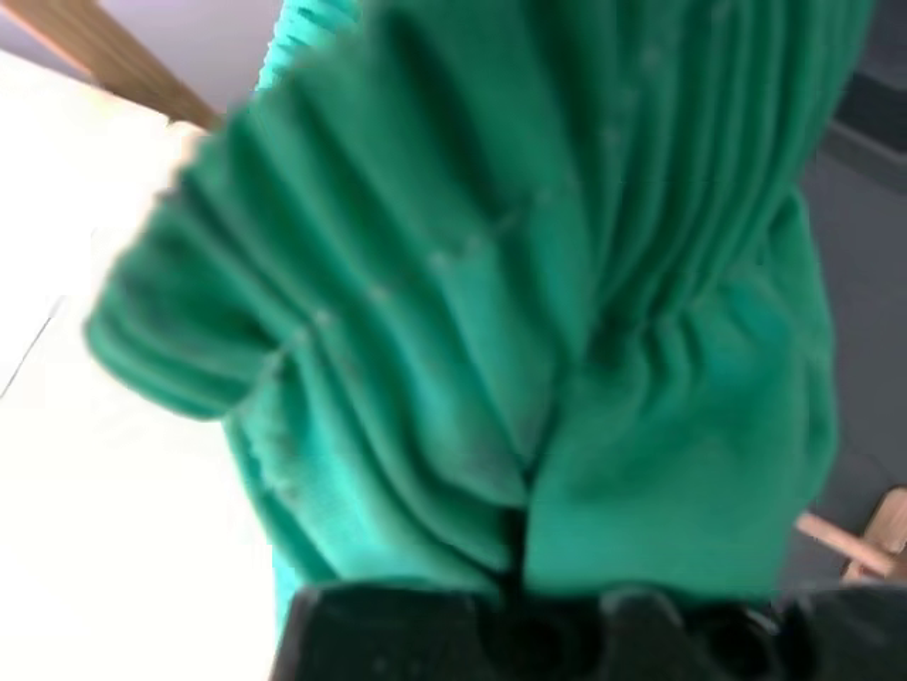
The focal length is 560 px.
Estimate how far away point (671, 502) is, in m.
0.07
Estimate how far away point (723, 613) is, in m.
0.06
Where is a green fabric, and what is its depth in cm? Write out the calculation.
Position in the image: (539, 355)
Opposite edges: (109, 285), (826, 300)
Span in pixels = √((826 - 109)² + (300 - 285)²) = 717 px
Physical span ≈ 9.6 cm
Depth = focal length × physical span / span in pixels = 560 × 9.6 / 717 = 7.5 cm
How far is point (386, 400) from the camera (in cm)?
6.8
